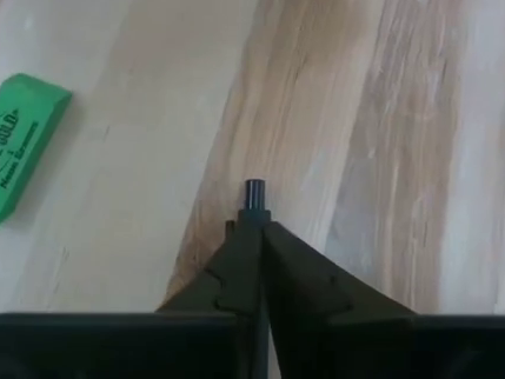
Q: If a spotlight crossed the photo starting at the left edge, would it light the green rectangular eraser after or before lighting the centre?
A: before
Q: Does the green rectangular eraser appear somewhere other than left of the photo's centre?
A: no
